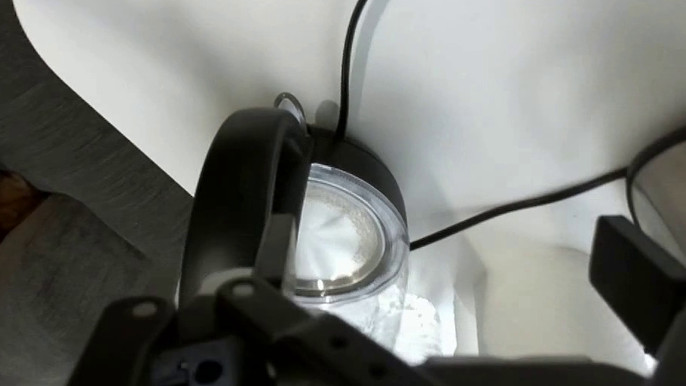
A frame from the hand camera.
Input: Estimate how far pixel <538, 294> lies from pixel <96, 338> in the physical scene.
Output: About 399 mm
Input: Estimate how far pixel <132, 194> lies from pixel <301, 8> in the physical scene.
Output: About 699 mm
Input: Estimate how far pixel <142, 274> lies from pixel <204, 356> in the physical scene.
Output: About 1005 mm
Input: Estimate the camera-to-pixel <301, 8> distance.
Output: About 337 mm
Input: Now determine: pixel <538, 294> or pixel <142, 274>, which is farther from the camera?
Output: Pixel <142, 274>
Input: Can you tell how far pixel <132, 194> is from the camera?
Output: About 941 mm
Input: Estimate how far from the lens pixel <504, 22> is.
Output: About 331 mm
